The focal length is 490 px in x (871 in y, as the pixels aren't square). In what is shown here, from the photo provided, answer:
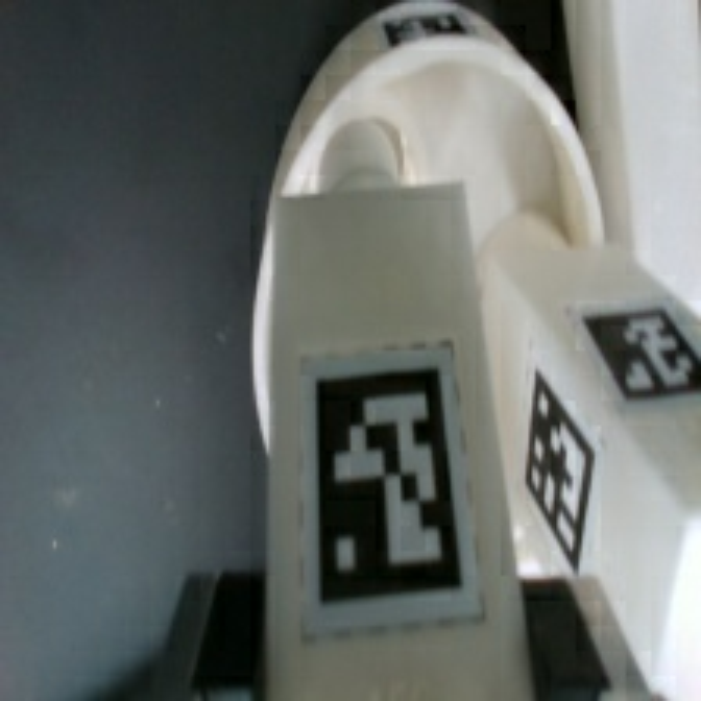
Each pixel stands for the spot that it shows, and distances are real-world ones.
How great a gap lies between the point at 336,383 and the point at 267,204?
0.297ft

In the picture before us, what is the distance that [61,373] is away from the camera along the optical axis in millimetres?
169

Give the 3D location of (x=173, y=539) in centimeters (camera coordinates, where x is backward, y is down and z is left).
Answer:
(-19.2, 4.2, 7.0)

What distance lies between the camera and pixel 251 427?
18.0cm

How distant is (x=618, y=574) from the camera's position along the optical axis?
0.097 meters

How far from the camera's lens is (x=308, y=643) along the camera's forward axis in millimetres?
64

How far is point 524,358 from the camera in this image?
0.394 feet

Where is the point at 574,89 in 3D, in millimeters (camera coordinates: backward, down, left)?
(-141, -41, -62)

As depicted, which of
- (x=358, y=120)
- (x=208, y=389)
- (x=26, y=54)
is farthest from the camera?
(x=208, y=389)

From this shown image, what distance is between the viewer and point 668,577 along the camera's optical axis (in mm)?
85

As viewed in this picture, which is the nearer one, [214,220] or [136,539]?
[214,220]

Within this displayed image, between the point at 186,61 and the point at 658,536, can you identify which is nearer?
the point at 658,536

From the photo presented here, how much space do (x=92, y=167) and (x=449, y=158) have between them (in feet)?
0.352

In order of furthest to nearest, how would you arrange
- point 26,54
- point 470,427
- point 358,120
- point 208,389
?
point 208,389 → point 26,54 → point 358,120 → point 470,427

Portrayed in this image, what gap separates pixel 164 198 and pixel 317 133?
6.6cm

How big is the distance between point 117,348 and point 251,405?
46mm

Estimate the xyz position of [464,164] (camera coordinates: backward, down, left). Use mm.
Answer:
(-143, -29, -32)

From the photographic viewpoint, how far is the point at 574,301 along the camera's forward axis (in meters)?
0.116

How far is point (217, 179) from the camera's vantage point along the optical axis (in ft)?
0.507

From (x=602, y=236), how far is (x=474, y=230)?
1.35 inches

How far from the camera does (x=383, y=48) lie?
12.1 centimetres

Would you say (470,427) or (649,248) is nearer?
(470,427)

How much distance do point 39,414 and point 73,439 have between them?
1.2 centimetres
